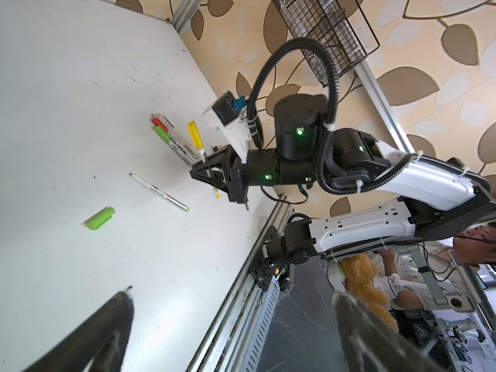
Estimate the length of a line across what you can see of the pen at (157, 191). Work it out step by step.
True size ~ 13.2 cm
Edges: (129, 173), (188, 211)
Apparent size = sqrt((188 - 129)**2 + (211 - 173)**2) = 70 px
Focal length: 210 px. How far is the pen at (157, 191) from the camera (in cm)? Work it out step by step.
Distance = focal length * true size / apparent size = 210 * 13.2 / 70 = 39.6 cm
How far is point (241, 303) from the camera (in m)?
0.45
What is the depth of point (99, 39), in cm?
46.2
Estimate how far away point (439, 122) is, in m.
0.57
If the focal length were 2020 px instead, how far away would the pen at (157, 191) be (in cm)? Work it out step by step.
Distance = focal length * true size / apparent size = 2020 * 13.2 / 70 = 380.9 cm
